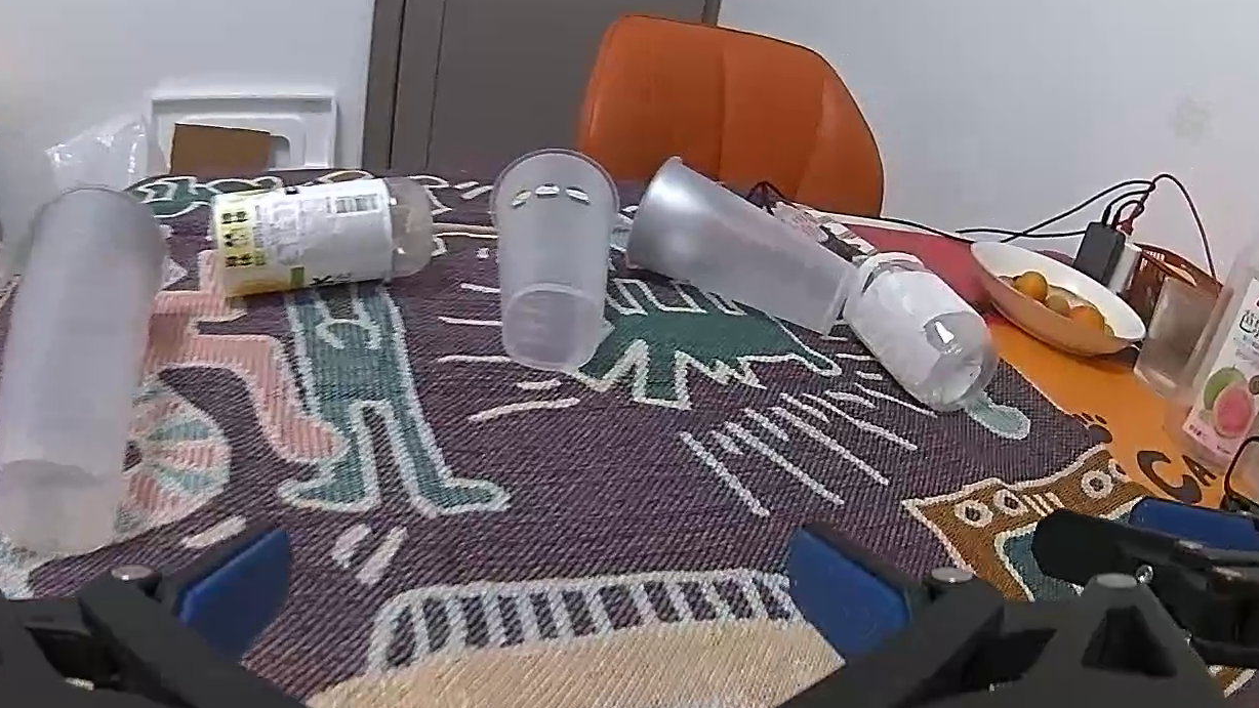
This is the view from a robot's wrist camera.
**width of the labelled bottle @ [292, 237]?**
About 6.0 centimeters.

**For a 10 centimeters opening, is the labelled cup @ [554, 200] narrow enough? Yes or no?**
Yes.

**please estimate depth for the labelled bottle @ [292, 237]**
About 41.8 centimeters.

